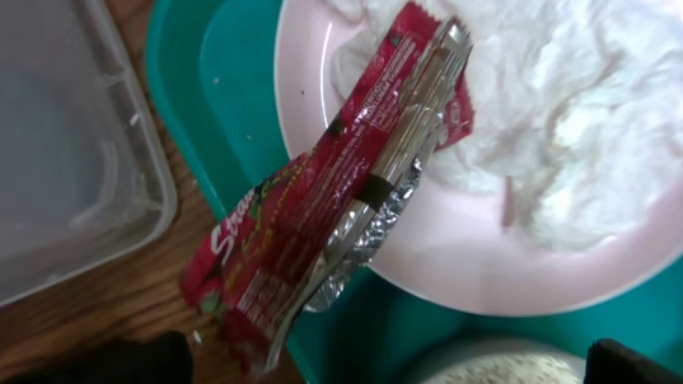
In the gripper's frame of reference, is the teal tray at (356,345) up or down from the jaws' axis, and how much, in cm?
Move 6.7cm down.

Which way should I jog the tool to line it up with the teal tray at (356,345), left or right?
Left, I think.

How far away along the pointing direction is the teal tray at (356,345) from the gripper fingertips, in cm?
That'd be 7.1cm.

